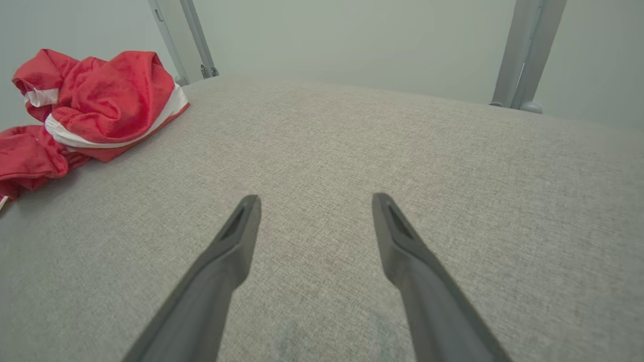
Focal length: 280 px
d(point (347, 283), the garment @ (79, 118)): 327 mm.
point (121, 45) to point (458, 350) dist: 1106 mm.
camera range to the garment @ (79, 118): 283 mm.
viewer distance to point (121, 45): 824 mm.
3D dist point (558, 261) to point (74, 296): 319 mm.
